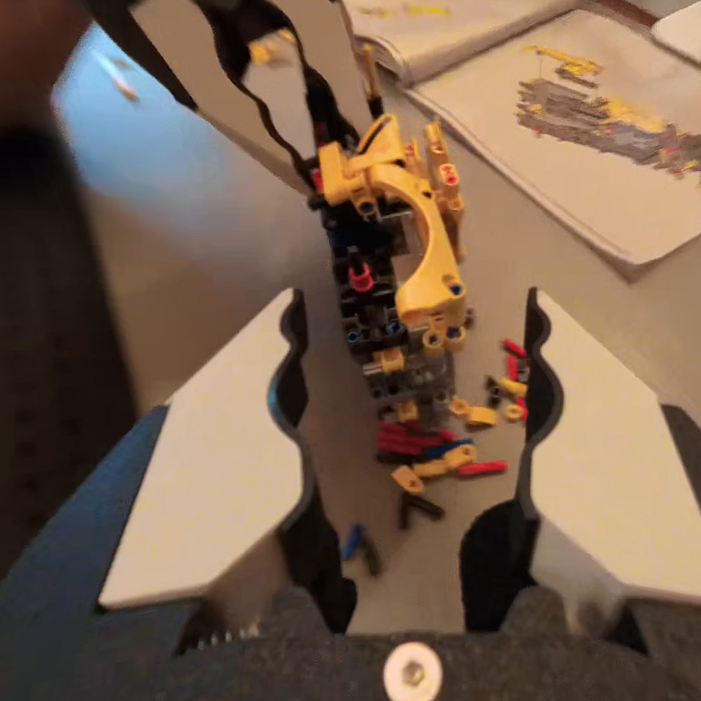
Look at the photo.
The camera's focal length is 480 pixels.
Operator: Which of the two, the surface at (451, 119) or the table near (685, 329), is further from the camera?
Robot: The surface at (451, 119).
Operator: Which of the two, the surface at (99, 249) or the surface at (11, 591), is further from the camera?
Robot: The surface at (99, 249).
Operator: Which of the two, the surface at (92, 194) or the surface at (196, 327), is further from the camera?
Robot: The surface at (92, 194).
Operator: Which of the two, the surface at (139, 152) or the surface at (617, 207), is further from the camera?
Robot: The surface at (139, 152).
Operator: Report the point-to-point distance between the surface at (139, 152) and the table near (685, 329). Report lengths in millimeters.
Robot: About 444mm.
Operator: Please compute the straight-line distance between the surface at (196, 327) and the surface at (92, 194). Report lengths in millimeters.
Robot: About 186mm.
